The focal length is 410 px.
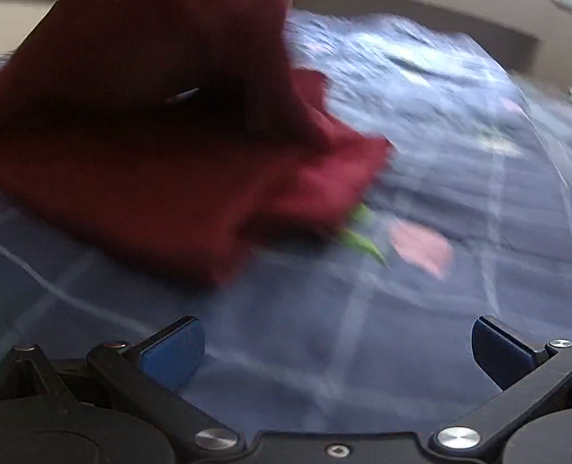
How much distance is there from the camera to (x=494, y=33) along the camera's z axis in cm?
152.6

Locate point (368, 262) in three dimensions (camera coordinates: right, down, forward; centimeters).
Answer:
(4.0, 1.5, 19.8)

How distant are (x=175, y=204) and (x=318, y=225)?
74 mm

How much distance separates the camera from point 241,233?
0.208 m

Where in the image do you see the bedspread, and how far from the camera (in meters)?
(444, 326), 0.158 meters

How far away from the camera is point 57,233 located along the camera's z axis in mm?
205

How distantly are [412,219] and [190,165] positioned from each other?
140 mm

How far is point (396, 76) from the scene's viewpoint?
574mm

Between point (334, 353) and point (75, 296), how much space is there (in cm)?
11.9

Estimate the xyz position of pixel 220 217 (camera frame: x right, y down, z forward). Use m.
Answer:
(-0.032, -0.007, 0.198)

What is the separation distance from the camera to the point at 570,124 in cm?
70.3

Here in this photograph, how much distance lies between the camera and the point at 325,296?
174 millimetres

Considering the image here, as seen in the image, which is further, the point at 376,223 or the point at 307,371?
the point at 376,223

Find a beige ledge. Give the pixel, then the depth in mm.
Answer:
[444,0], 1470 mm

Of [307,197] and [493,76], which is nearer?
[307,197]

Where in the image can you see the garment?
(156,127)

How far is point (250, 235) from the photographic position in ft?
0.694

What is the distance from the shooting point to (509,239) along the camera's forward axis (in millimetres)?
245

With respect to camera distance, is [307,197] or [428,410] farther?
[307,197]

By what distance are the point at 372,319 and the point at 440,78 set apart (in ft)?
1.886
